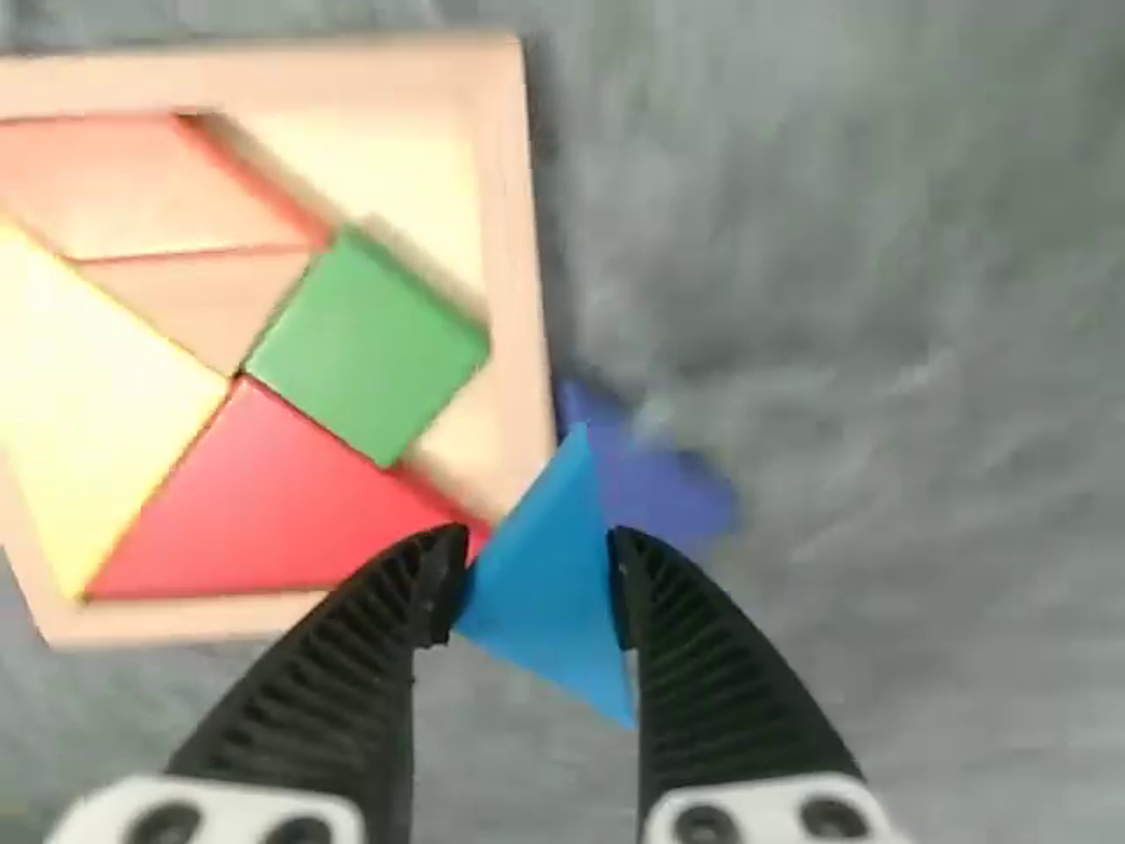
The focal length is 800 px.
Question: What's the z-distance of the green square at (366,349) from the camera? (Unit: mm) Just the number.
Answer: 169

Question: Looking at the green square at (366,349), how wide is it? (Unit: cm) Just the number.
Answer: 3.9

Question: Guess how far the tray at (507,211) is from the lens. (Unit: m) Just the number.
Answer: 0.160

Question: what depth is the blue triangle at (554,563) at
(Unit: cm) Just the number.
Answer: 12.1

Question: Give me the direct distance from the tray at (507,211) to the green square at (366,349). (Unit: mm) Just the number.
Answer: 41

